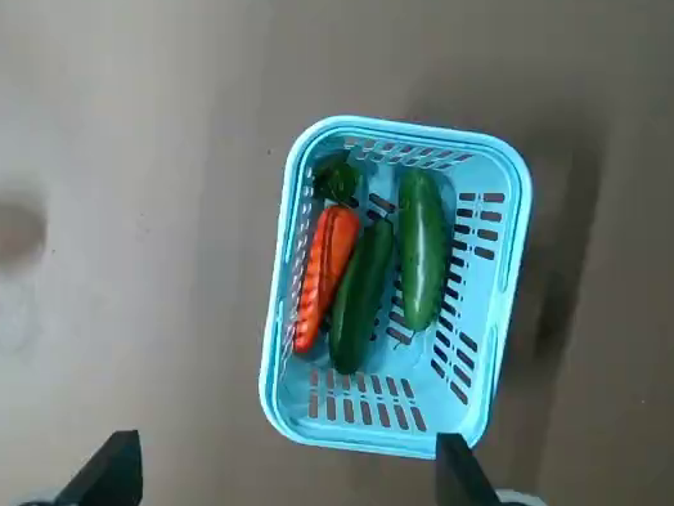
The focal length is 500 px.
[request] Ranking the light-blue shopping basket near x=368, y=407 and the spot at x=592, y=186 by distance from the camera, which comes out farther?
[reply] the spot at x=592, y=186
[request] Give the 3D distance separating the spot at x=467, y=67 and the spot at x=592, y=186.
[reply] around 191 millimeters
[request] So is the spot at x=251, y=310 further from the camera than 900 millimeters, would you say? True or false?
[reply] false
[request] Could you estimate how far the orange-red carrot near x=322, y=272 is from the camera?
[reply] around 520 millimeters
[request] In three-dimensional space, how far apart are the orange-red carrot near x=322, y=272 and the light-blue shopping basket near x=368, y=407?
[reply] around 143 millimeters
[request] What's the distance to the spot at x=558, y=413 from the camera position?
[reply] around 594 millimeters
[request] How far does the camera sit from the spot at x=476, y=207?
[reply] around 484 millimeters
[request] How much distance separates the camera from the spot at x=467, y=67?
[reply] around 538 millimeters
